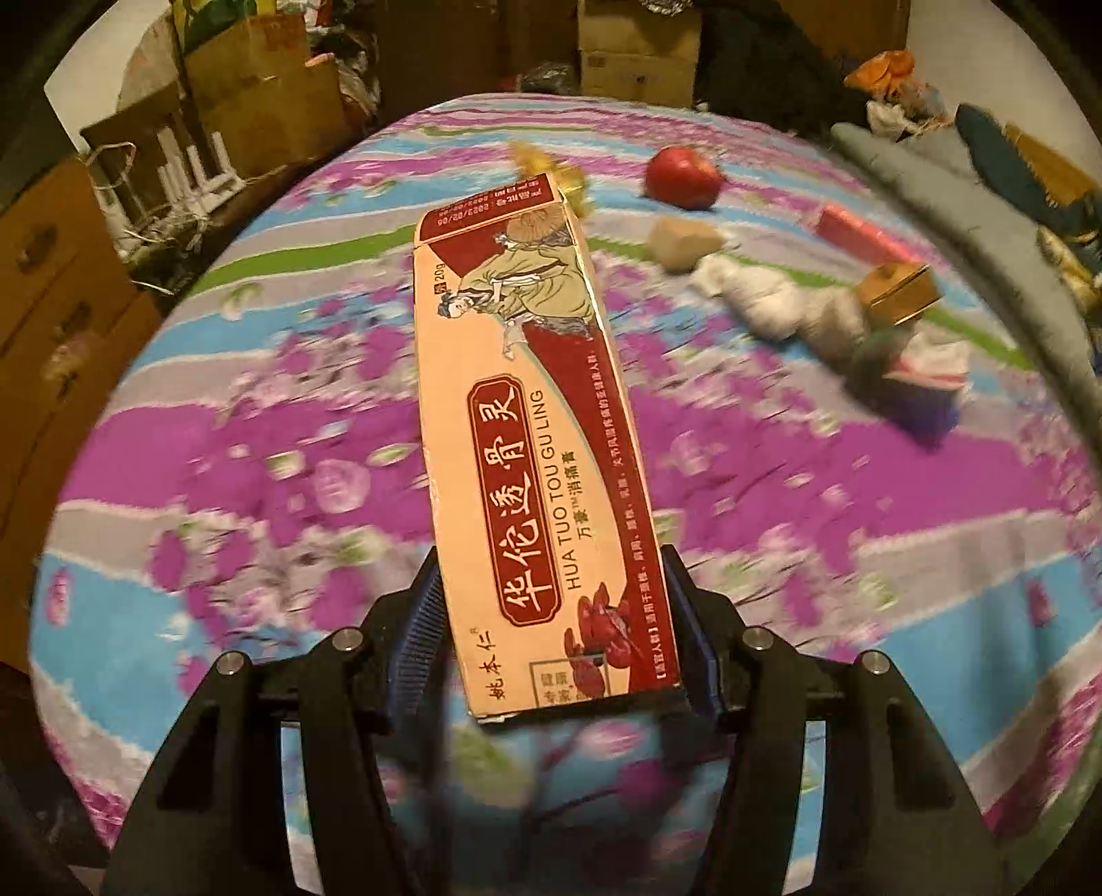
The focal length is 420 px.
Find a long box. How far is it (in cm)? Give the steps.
Pixel: (531, 441)
Edges: (425, 464), (632, 424)
Size in pixels = √((632 - 425)² + (464 - 424)²) = 211 px
True size ≈ 5.5 cm
Depth = focal length × true size / size in pixels = 420 × 5.5 / 211 = 10.9 cm
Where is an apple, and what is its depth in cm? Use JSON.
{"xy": [682, 176], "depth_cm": 32.4}
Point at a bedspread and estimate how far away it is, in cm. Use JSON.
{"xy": [207, 448], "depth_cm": 17.3}
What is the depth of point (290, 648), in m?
0.12
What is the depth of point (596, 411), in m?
0.11
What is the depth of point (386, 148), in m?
0.48
